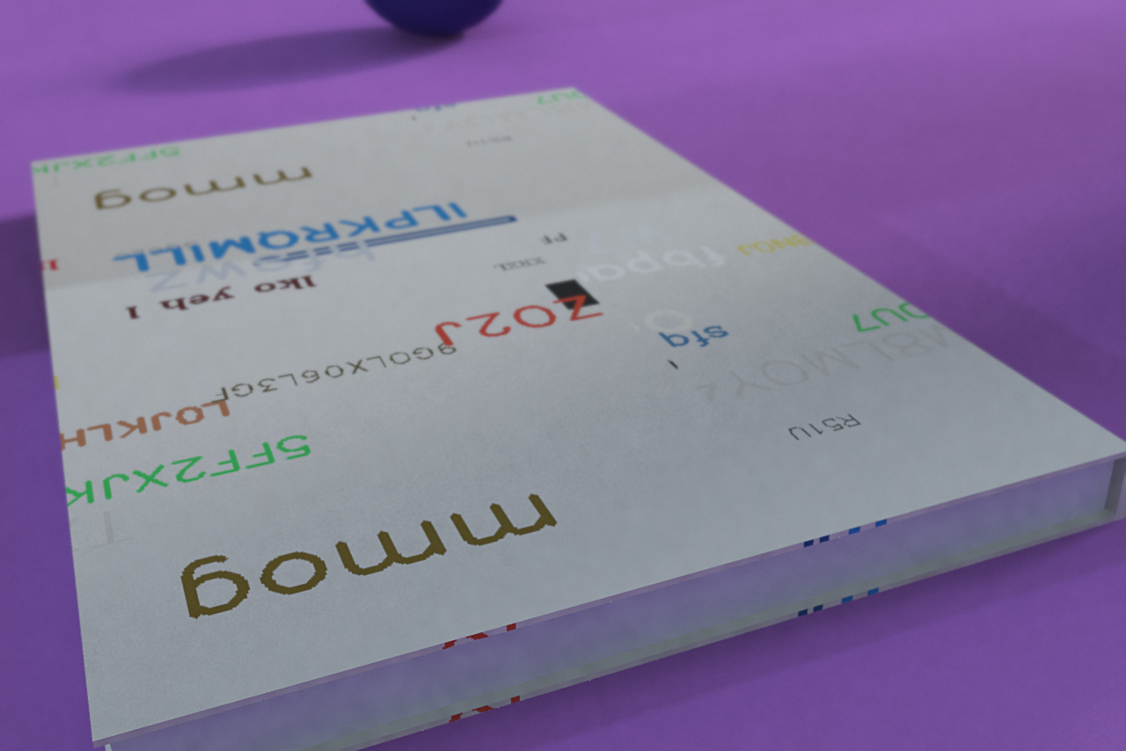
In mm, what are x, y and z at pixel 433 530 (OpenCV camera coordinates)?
(-18, 22, 176)

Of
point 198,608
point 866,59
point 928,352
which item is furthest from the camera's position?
point 866,59

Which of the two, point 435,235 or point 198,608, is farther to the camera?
point 435,235

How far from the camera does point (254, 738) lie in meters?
0.153

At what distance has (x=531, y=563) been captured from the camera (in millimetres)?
168

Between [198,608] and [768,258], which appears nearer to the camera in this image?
[198,608]

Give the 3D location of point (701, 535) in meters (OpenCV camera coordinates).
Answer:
(0.019, 0.022, 0.173)

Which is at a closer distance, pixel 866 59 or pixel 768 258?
pixel 768 258

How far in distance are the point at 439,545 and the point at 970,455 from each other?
81 mm

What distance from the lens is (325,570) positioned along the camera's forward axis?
168 millimetres

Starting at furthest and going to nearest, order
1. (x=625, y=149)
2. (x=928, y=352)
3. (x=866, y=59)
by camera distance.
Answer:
(x=866, y=59), (x=625, y=149), (x=928, y=352)

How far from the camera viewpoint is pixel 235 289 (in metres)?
0.249

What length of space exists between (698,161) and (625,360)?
0.145m

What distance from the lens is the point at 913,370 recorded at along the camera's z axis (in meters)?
0.213

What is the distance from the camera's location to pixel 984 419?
7.81 inches

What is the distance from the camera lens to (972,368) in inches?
8.40

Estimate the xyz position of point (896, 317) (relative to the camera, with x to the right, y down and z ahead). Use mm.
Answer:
(61, -11, 231)

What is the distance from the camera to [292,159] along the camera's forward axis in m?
0.319

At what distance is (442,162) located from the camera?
12.37 inches

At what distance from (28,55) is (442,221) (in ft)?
0.908

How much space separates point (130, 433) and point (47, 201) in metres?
0.120

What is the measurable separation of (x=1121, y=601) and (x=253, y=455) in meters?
0.130

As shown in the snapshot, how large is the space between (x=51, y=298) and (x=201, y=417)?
64 mm
